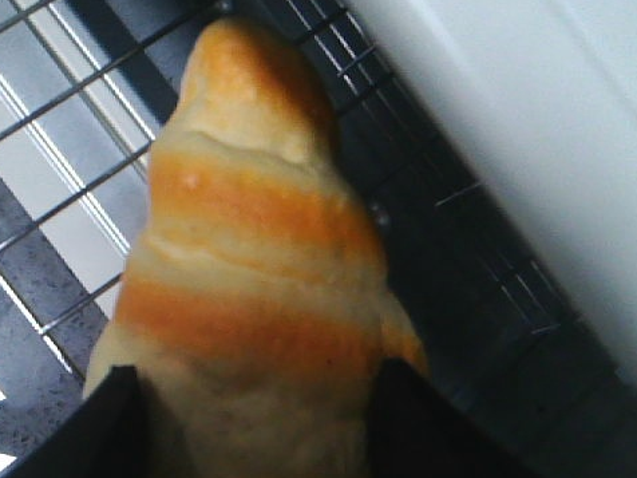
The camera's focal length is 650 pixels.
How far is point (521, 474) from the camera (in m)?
0.078
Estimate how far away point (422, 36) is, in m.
0.065
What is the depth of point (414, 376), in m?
0.105
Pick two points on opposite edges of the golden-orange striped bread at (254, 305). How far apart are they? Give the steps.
Physical size: about 5.4 cm
Edges: (123, 281), (414, 335)
Apparent size = sqrt((414 - 123)^2 + (335 - 281)^2) = 296 px
